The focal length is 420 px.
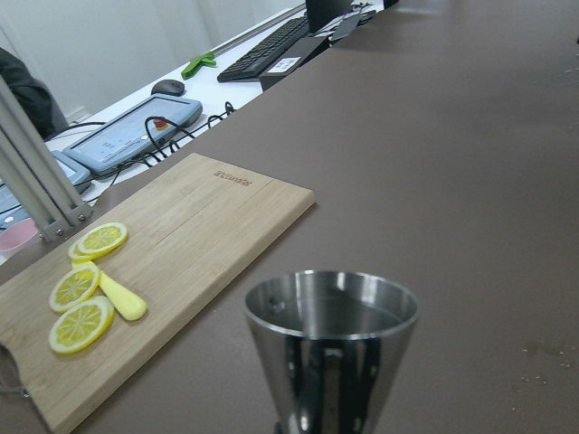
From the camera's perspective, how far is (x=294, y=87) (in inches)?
30.68

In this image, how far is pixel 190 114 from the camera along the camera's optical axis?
100.2 centimetres

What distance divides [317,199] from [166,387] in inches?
10.27

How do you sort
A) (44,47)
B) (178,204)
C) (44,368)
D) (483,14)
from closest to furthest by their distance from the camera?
(44,368), (178,204), (483,14), (44,47)

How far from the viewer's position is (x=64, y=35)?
7.460 ft

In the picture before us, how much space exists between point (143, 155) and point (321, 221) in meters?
0.596

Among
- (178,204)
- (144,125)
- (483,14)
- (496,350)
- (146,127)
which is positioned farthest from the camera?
(144,125)

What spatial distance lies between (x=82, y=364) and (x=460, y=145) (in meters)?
0.471

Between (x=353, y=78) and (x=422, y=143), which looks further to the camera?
(x=353, y=78)

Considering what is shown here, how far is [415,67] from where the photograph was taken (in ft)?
2.350

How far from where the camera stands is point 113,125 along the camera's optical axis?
3.509ft

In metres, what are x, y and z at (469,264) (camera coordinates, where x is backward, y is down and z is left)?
(-0.375, 0.040, -0.159)

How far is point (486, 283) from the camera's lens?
0.355 meters

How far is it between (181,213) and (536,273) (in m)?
0.382

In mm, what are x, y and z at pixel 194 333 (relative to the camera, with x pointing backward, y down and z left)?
(-391, 106, 88)

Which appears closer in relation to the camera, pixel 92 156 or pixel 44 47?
pixel 92 156

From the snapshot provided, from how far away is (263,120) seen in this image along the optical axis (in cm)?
70.3

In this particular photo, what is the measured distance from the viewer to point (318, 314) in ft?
0.435

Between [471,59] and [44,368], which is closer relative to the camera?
[44,368]

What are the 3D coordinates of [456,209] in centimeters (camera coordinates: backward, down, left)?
(-43.2, -1.0, -17.1)

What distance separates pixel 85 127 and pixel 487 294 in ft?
3.706

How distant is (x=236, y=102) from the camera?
3.461 feet

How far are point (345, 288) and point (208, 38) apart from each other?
2.717m
